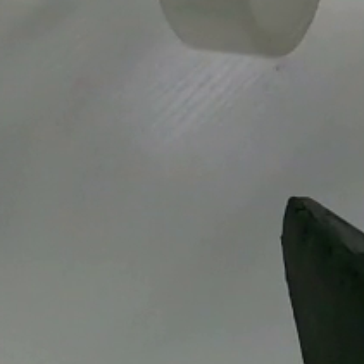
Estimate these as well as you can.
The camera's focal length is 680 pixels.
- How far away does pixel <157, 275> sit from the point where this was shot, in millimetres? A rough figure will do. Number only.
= 362
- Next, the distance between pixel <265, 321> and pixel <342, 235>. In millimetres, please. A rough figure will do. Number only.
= 296
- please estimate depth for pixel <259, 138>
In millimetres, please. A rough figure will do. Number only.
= 361
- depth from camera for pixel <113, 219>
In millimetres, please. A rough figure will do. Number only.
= 340
